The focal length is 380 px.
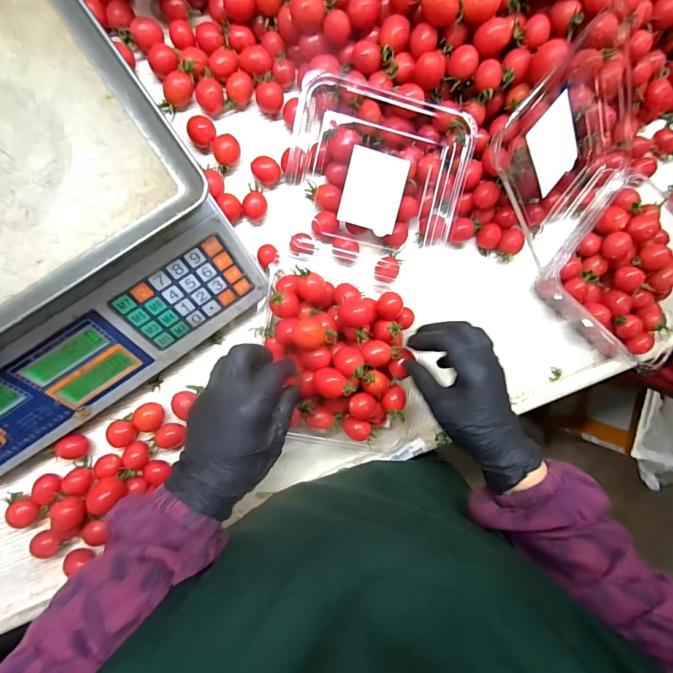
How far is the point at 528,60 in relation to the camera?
35.4cm

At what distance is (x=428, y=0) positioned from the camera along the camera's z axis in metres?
0.34

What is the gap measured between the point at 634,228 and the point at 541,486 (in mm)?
315

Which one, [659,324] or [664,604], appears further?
[659,324]

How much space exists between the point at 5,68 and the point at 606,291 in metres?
0.61

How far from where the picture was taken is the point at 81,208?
0.918ft

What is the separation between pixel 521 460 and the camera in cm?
30.0

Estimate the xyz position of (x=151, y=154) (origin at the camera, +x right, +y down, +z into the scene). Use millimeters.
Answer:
(-142, -140, 288)

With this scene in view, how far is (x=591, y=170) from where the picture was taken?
42.1 centimetres

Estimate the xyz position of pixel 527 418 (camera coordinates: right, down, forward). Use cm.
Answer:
(68.6, 29.4, 134.8)

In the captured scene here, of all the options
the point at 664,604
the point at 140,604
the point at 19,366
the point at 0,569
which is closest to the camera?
the point at 140,604

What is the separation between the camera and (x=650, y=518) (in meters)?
1.42

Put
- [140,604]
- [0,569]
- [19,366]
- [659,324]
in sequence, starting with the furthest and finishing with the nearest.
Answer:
[659,324]
[0,569]
[19,366]
[140,604]

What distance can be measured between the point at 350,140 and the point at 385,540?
0.35 meters

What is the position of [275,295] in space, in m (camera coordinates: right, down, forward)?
(-0.055, -0.038, 0.341)

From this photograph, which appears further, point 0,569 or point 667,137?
point 667,137

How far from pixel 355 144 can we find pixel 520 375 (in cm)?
33.4

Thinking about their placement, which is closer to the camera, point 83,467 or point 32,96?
point 32,96

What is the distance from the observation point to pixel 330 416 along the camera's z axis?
38.8cm

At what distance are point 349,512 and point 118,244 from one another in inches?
10.17

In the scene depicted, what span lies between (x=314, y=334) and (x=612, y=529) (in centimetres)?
27.7

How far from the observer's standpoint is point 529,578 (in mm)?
195

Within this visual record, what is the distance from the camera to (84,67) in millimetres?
278
